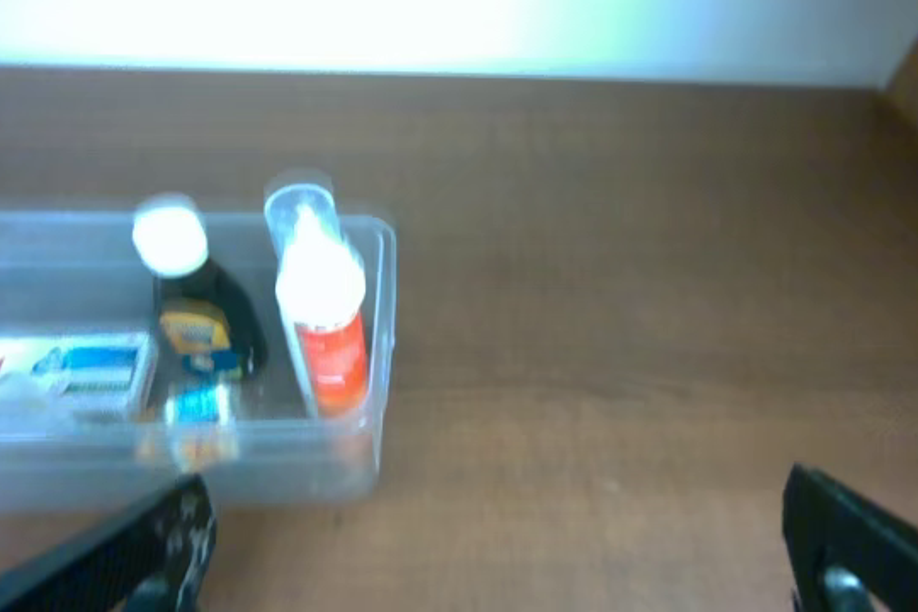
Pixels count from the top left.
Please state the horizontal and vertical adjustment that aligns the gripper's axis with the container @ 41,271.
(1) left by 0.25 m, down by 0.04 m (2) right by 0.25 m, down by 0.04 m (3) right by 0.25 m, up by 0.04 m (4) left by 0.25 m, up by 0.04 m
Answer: (1) left by 0.25 m, down by 0.04 m
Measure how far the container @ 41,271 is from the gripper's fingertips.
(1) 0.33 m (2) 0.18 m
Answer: (1) 0.33 m
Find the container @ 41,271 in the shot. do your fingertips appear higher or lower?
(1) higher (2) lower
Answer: (2) lower
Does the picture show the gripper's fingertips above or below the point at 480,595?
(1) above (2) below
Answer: (1) above
